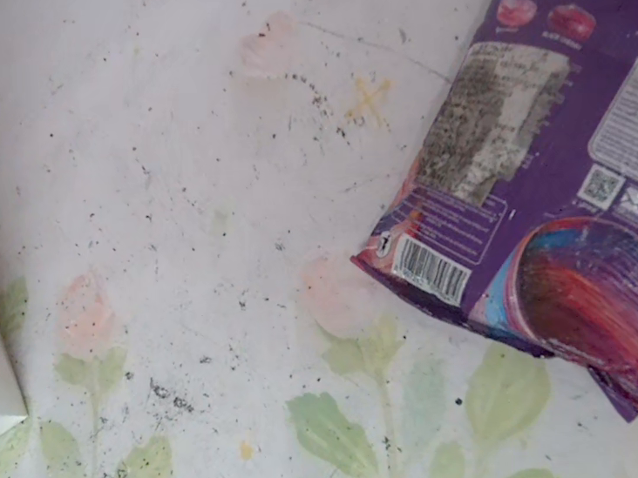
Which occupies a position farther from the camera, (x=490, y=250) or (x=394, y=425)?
(x=394, y=425)

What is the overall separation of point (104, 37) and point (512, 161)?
0.261 m

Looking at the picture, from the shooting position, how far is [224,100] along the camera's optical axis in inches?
12.84

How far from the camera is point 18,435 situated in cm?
34.5

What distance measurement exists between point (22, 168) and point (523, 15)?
12.00 inches

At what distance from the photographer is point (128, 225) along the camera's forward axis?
0.338m

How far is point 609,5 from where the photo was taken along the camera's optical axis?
0.229 m

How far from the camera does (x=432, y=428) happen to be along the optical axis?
10.09 inches

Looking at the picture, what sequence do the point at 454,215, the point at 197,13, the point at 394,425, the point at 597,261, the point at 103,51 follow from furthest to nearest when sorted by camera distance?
1. the point at 103,51
2. the point at 197,13
3. the point at 394,425
4. the point at 454,215
5. the point at 597,261

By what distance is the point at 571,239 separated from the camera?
0.219 m

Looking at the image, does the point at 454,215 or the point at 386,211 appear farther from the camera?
the point at 386,211

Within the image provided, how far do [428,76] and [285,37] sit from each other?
0.080 meters

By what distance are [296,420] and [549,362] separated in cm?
11.9

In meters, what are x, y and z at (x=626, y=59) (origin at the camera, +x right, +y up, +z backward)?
(0.111, 0.059, -0.225)

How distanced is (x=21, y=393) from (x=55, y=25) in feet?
0.715

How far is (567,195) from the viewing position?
218 millimetres

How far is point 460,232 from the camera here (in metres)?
0.236

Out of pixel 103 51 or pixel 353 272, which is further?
pixel 103 51

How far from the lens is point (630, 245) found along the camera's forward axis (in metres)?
0.213

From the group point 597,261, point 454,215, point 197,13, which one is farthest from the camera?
point 197,13

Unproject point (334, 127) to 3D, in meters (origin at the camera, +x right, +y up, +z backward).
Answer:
(0.007, 0.049, -0.299)

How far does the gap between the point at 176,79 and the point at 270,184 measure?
0.285 ft

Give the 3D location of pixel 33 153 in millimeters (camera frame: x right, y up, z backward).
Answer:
(-182, 48, -375)
